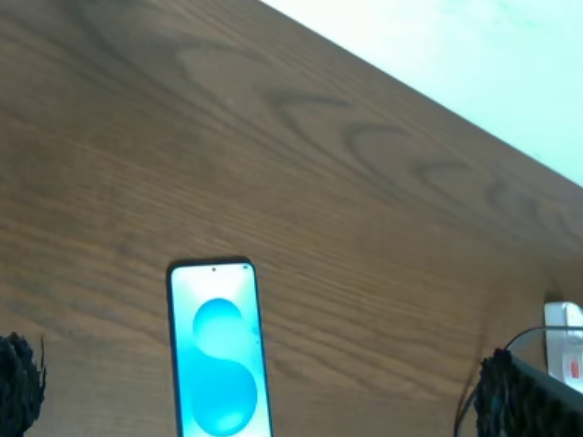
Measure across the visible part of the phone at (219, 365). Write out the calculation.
True span: about 7.4 cm
Endpoints: (173, 369), (264, 362)
Span in the image = sqrt((264 - 173)^2 + (369 - 362)^2) = 91 px
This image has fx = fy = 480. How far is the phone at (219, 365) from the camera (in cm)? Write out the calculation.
Depth = focal length * true span / span in the image = 480 * 7.4 / 91 = 39.0 cm
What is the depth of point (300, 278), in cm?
43.0
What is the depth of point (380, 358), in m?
0.458
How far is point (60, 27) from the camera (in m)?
0.364
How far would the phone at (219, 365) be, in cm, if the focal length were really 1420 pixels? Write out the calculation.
Depth = focal length * true span / span in the image = 1420 * 7.4 / 91 = 115.5 cm
